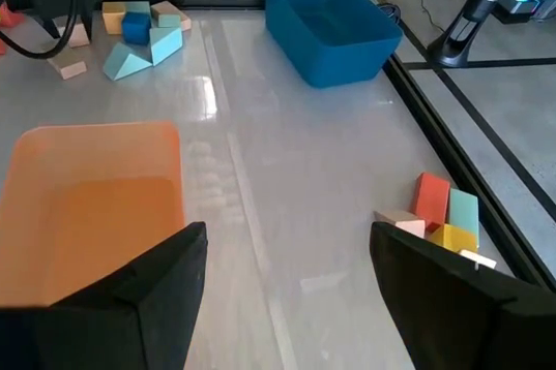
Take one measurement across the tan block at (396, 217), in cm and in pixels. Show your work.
Physical size ≈ 4.2 cm
Endpoints: (381, 211), (425, 229)
Size in pixels = √((425 - 381)² + (229 - 211)²) = 48 px
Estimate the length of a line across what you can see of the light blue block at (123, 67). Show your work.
Physical size ≈ 4.2 cm
Endpoints: (113, 80), (135, 53)
Size in pixels = √((135 - 113)² + (80 - 53)²) = 35 px
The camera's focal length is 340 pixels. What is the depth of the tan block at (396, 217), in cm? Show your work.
Depth = focal length × physical size / size in pixels = 340 × 4.2 / 48 = 29.8 cm
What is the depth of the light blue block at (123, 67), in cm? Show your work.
Depth = focal length × physical size / size in pixels = 340 × 4.2 / 35 = 40.8 cm
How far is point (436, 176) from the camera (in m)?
0.38
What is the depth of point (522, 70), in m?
2.11
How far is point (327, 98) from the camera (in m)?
0.44
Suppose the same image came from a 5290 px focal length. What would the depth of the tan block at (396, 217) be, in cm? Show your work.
Depth = focal length × physical size / size in pixels = 5290 × 4.2 / 48 = 462.9 cm
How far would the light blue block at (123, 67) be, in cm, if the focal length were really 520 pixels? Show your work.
Depth = focal length × physical size / size in pixels = 520 × 4.2 / 35 = 62.4 cm
